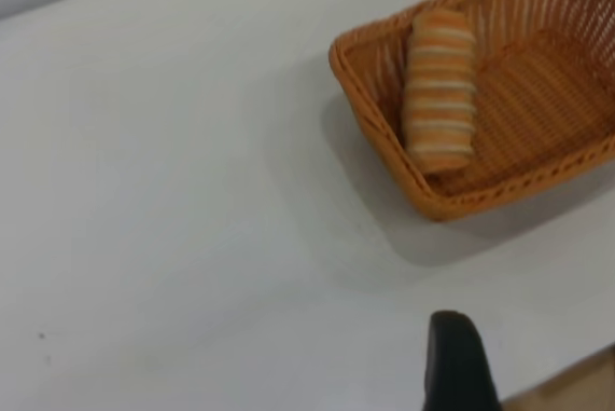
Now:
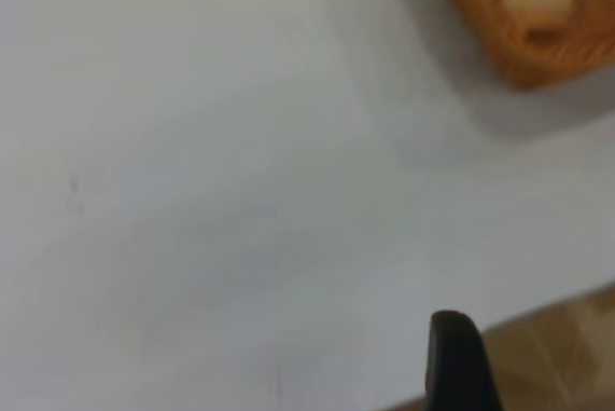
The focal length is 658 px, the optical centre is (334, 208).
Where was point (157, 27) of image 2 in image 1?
[113, 179]
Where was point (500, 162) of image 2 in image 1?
[422, 285]
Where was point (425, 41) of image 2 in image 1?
[352, 181]
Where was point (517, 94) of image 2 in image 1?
[432, 224]
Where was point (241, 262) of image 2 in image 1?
[196, 393]
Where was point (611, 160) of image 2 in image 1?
[515, 278]
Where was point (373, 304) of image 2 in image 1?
out of view
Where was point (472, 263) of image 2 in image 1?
[404, 379]
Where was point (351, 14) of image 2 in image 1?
[287, 160]
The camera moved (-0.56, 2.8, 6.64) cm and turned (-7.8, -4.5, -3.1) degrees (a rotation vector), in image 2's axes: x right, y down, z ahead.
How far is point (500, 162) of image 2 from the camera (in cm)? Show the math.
Same point in image 1: (422, 285)
Lens distortion: small
Without the rotation = (422, 285) rotated by (7.8, 4.5, 3.1) degrees = (473, 202)
Parallax in y = 202 − 162 = 40 px
Pixels from centre = 202 − 208 = -6 px
Depth = (focal length × move down − pixels from centre × move ahead) / parallax = (658 × 2.8 − (-6) × 6.64) / 40 = (1842.4 − (-39.84)) / 40 = 1882.24 / 40 = 47.1 cm
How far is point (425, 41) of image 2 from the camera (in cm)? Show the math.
Same point in image 1: (352, 181)
Lens distortion: small
Without the rotation = (352, 181) rotated by (7.8, 4.5, 3.1) degrees = (409, 92)
Parallax in y = 92 − 41 = 51 px
Pixels from centre = 92 − 208 = -116 px
Depth = (focal length × move down − pixels from centre × move ahead) / parallax = (658 × 2.8 − (-116) × 6.64) / 51 = (1842.4 − (-770.24)) / 51 = 2612.64 / 51 = 51.2 cm
